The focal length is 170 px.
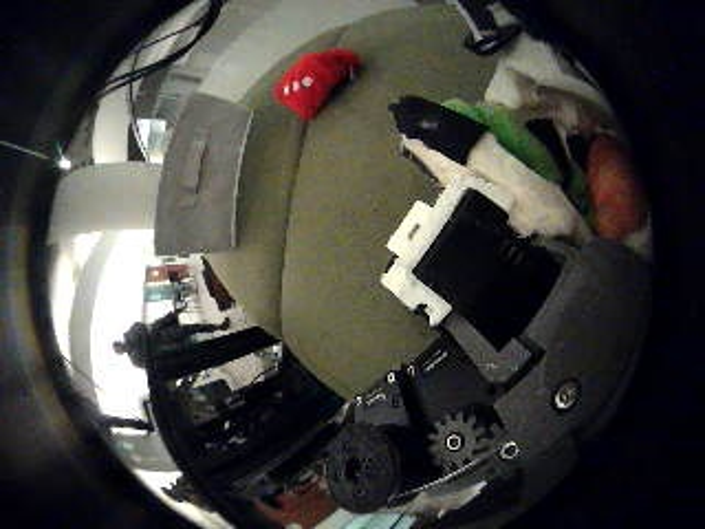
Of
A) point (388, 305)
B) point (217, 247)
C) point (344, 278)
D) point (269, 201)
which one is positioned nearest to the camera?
point (388, 305)

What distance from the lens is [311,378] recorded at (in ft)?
1.198

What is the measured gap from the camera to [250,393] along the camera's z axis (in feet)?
1.245

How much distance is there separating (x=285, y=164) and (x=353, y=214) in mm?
142

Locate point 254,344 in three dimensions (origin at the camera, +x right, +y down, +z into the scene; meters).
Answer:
(-0.227, 0.206, 0.347)

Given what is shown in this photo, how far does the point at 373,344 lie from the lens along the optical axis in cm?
15.1

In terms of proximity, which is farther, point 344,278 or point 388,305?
point 344,278

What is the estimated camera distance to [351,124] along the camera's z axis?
143mm

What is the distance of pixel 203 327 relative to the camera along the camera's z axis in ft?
5.400

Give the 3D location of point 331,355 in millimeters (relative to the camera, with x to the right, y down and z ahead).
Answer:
(-19, 116, 186)

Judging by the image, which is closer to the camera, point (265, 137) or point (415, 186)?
point (415, 186)

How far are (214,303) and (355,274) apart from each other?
3.119 m

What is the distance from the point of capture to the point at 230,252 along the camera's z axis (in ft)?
1.127

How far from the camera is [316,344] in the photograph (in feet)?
0.654

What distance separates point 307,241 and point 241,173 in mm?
264

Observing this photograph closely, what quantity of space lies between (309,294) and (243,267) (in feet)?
0.644

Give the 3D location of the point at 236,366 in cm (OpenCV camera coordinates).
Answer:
(-177.0, 170.5, 205.4)

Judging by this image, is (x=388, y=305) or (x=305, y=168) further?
(x=305, y=168)

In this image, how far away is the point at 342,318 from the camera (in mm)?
170

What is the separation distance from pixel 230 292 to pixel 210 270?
90.3 cm

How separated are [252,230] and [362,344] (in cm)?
25.3

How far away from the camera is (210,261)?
50.7 cm

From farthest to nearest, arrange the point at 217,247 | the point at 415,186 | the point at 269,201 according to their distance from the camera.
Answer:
1. the point at 217,247
2. the point at 269,201
3. the point at 415,186
